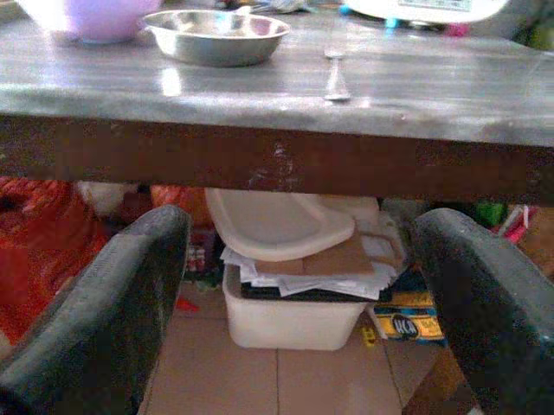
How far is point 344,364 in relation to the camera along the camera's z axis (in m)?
0.863

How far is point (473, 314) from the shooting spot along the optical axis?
7.4 centimetres

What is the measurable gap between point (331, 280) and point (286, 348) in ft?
0.884

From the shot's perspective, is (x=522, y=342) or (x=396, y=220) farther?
(x=396, y=220)

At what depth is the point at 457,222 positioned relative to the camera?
8.8 cm

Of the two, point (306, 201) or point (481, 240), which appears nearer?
point (481, 240)

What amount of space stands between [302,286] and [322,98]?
1.740 feet

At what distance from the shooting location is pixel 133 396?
69 mm

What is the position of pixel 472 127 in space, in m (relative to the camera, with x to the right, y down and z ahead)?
(0.146, -0.056, 0.261)

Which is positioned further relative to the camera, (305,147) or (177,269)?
(305,147)

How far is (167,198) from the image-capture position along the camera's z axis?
0.851 m

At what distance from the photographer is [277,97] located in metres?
0.256

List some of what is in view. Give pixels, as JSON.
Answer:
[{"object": "steel bowl", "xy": [217, 34]}]

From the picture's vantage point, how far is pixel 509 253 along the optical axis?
7.3 cm

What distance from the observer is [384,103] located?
0.262m

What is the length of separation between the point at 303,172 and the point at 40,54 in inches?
9.75

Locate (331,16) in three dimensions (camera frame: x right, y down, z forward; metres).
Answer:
(0.097, -0.331, 0.623)

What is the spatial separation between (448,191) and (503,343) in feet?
0.939
